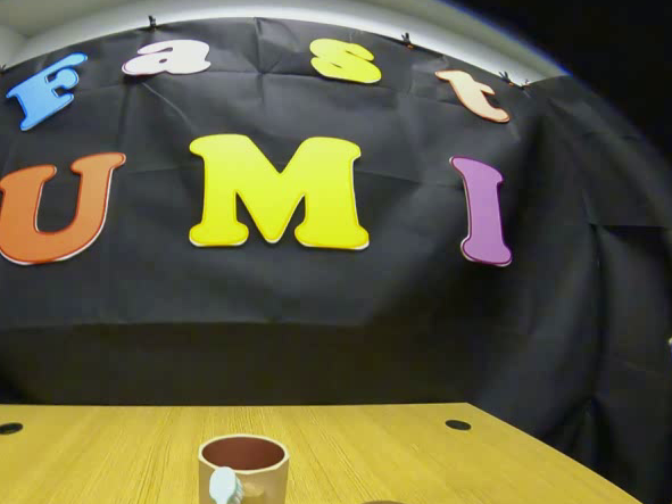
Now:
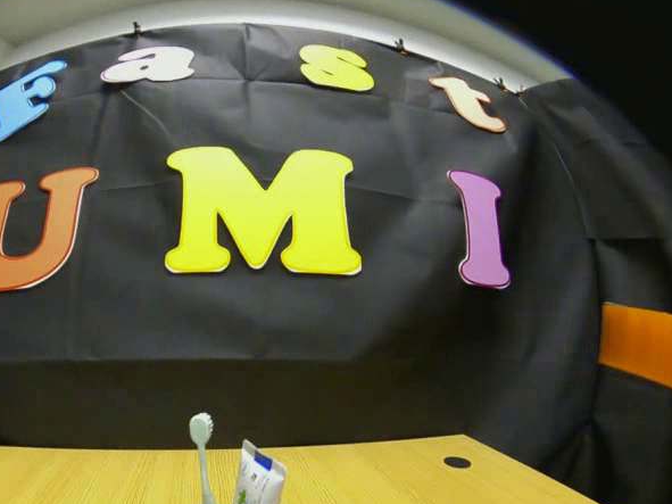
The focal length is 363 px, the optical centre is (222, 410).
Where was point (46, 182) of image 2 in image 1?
[76, 166]
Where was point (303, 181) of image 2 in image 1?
[314, 165]
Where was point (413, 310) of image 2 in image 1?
[417, 283]
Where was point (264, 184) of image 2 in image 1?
[278, 168]
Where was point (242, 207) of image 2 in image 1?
[259, 188]
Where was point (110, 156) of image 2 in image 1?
[136, 142]
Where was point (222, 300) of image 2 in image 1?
[241, 271]
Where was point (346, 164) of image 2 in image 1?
[354, 150]
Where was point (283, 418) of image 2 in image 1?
[297, 378]
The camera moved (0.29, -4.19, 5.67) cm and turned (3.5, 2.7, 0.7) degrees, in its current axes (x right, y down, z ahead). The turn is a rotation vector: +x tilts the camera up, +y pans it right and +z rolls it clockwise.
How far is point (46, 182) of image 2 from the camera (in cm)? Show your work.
Same point in image 1: (76, 166)
Lens distortion: too large to triangulate
Depth by eye ≈ 50.1 cm
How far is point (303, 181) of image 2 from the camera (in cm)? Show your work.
Same point in image 1: (314, 165)
Lens distortion: too large to triangulate
Depth by eye ≈ 52.7 cm
